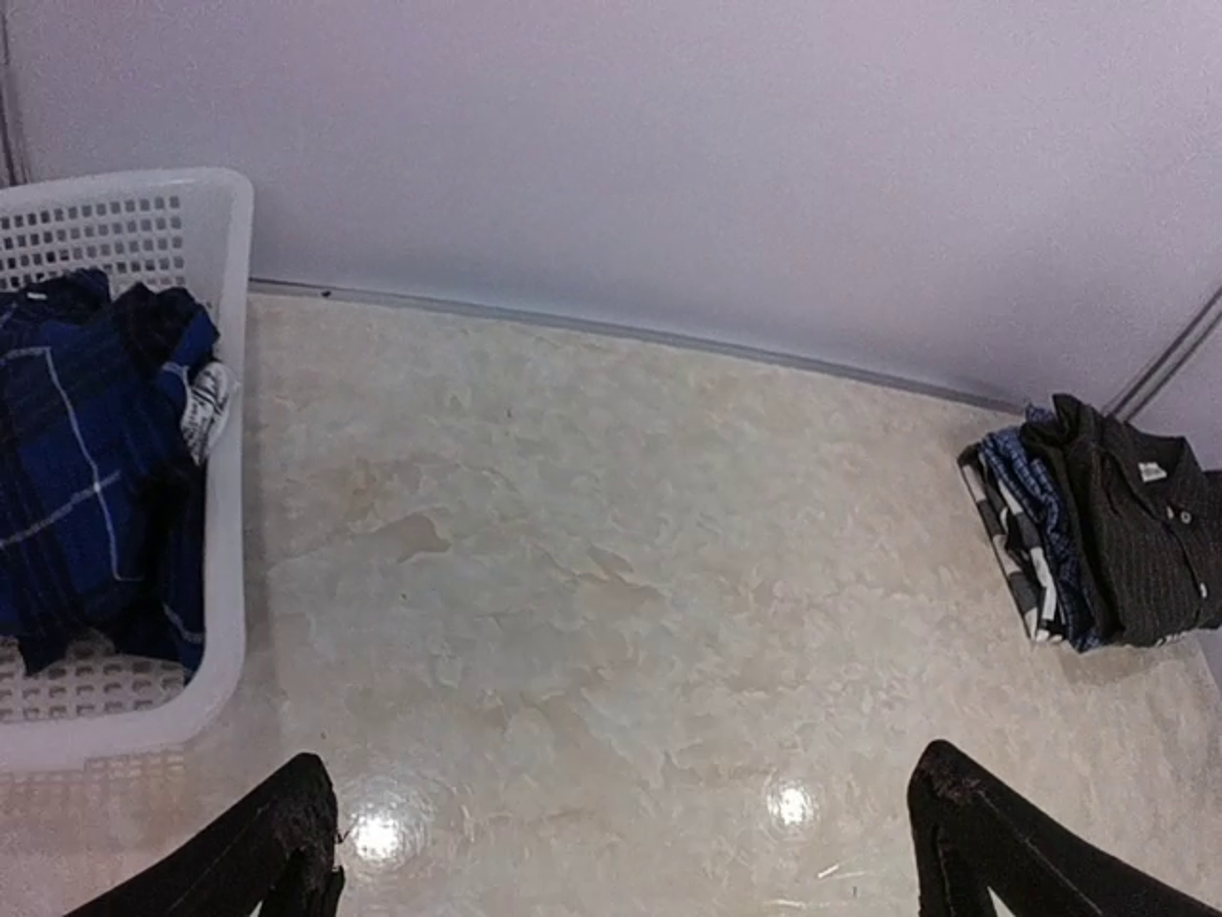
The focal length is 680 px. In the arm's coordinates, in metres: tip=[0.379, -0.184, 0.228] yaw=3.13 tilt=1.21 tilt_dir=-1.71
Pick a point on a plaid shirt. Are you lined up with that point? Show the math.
Plaid shirt: pixel (77, 497)
Where the gripper would land if lowered vertically: (468, 897)
Error right in the picture ≈ -0.196 m
Error up in the picture ≈ 0.116 m
Picture right, in the arm's axes = (cos(yaw), sin(yaw)) = (cos(3.13), sin(3.13)) = (-1.000, 0.012)
Picture up, in the arm's axes = (-sin(yaw), cos(yaw)) = (-0.012, -1.000)
Move = error right · picture right + error up · picture up = -0.196 · (-1.000, 0.012) + 0.116 · (-0.012, -1.000) = (0.195, -0.118) m
Goal = tip + move = (0.379, -0.184) + (0.195, -0.118) = (0.574, -0.302) m
Length of the move = √(0.195² + (-0.118)²) = 0.228 m
Lined up (within 0.02 m)? 0.228 ≥ 0.02, so no
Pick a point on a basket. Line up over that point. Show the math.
Basket: pixel (134, 201)
Where the gripper would land if lowered vertically: (468, 897)
Error right in the picture ≈ -0.275 m
Error up in the picture ≈ 0.316 m
Picture right, in the arm's axes = (cos(yaw), sin(yaw)) = (cos(3.13), sin(3.13)) = (-1.000, 0.012)
Picture up, in the arm's axes = (-sin(yaw), cos(yaw)) = (-0.012, -1.000)
Move = error right · picture right + error up · picture up = -0.275 · (-1.000, 0.012) + 0.316 · (-0.012, -1.000) = (0.271, -0.319) m
Goal = tip + move = (0.379, -0.184) + (0.271, -0.319) = (0.650, -0.503) m
Length of the move = √(0.271² + (-0.319)²) = 0.419 m
Lined up to begin with (within 0.02 m)? 0.419 ≥ 0.02, so no
